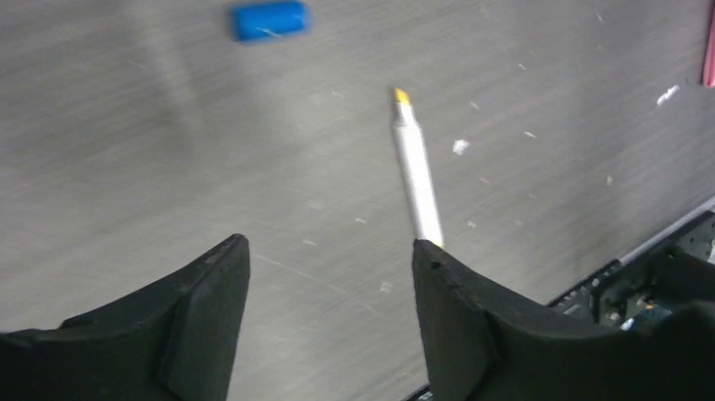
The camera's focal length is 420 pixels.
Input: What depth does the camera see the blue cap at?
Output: Along the camera's viewing axis, the blue cap is 18.3 cm out.
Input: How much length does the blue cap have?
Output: The true length of the blue cap, not its pixel size, is 3.6 cm.
